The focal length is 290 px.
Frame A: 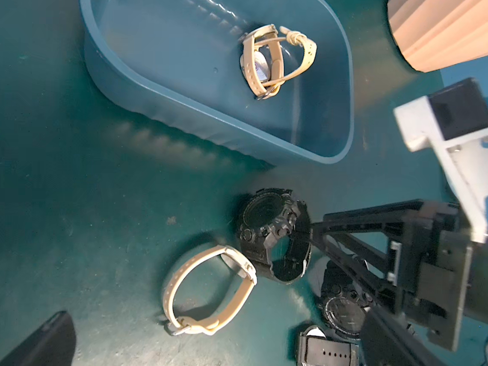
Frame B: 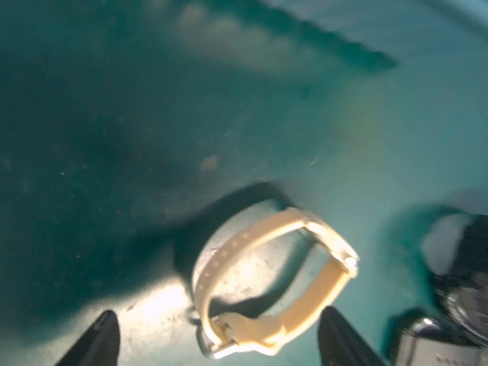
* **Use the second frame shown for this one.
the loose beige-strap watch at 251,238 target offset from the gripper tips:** right by 1 inch, up by 0 inches, forward by 1 inch
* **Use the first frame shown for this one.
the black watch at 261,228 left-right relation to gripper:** right
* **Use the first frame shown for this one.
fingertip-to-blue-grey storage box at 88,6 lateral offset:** left by 3 inches
